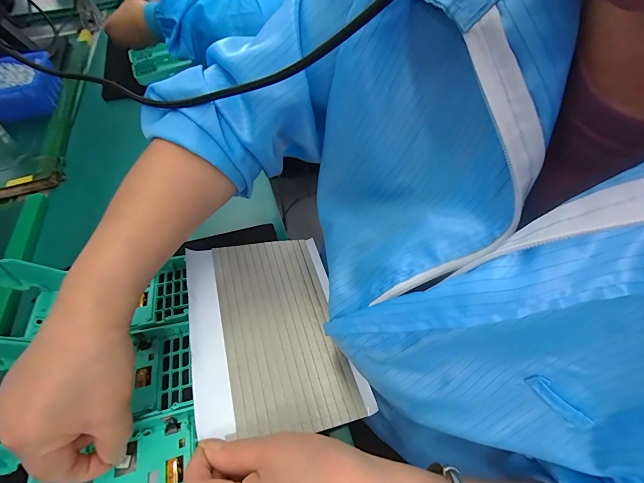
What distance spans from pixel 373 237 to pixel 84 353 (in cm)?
20.5

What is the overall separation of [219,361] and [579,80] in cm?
29.3

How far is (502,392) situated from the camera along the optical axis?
19.2 cm

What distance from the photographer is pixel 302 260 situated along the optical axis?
36.9 centimetres

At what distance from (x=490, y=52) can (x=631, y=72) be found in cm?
5.4

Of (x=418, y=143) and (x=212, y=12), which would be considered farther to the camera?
(x=212, y=12)

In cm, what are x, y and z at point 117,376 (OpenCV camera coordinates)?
(-13.2, 8.7, 20.5)

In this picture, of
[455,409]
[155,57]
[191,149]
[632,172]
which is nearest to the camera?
[632,172]

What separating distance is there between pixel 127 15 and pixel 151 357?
56.6 centimetres

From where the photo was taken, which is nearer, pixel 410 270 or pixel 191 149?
pixel 410 270

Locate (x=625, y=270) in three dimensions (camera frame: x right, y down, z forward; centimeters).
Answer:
(11.8, 1.1, 12.4)

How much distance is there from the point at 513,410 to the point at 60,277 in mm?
406

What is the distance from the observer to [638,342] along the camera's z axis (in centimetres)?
15.2

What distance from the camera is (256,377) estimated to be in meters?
0.27

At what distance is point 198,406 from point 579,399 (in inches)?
9.81

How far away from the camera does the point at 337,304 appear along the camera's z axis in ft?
0.80

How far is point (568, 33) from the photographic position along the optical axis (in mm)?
135

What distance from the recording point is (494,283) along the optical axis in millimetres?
141

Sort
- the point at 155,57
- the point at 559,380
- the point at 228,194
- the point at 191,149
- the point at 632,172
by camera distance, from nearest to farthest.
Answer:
the point at 632,172
the point at 559,380
the point at 191,149
the point at 228,194
the point at 155,57

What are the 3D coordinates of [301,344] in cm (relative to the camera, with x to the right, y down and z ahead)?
(-1.9, 9.6, 29.7)

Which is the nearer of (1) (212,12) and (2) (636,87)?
(2) (636,87)

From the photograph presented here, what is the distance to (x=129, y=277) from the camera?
0.21 meters

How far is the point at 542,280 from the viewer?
132 millimetres
